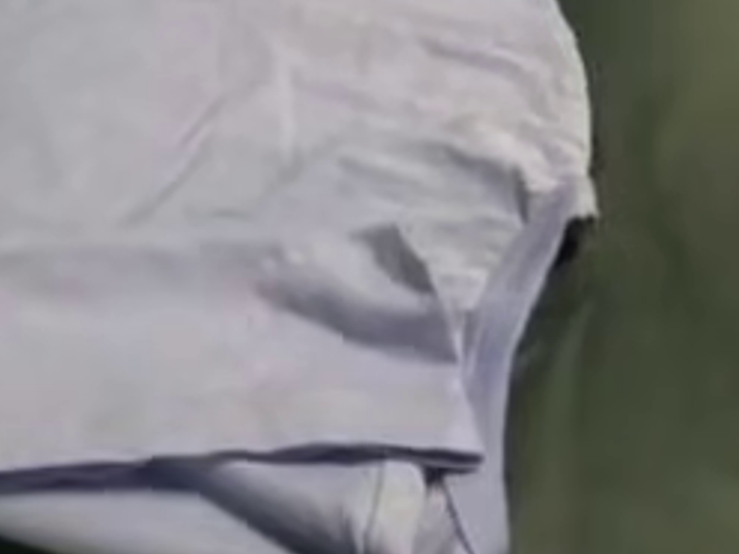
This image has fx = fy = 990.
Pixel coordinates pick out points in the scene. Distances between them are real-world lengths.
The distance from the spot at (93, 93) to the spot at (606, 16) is 21.7 centimeters.
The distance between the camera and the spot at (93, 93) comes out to 37.8 centimeters.
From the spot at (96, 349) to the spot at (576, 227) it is 16.6 centimeters.
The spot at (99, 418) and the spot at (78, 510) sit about 2.6 centimeters from each other.
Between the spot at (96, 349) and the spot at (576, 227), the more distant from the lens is the spot at (576, 227).
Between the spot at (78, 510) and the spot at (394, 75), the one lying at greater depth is the spot at (394, 75).
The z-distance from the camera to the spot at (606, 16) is 43.3 centimeters.
